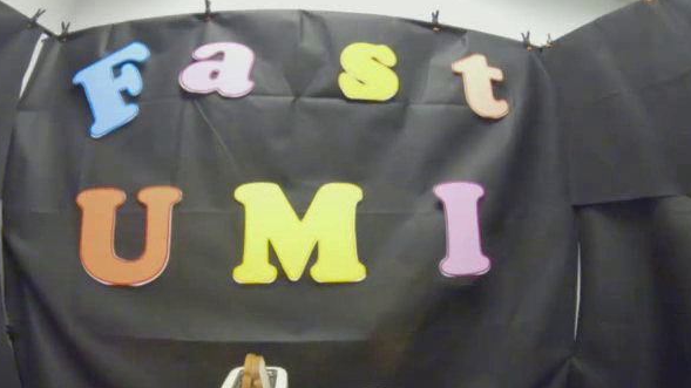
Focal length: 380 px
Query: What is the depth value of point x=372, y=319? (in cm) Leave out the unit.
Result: 96.1
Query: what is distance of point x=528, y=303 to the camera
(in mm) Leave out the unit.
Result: 1044
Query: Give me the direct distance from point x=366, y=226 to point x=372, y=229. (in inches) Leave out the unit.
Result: 0.7
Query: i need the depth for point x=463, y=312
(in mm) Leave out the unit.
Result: 1009
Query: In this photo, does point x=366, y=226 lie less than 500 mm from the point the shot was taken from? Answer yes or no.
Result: no
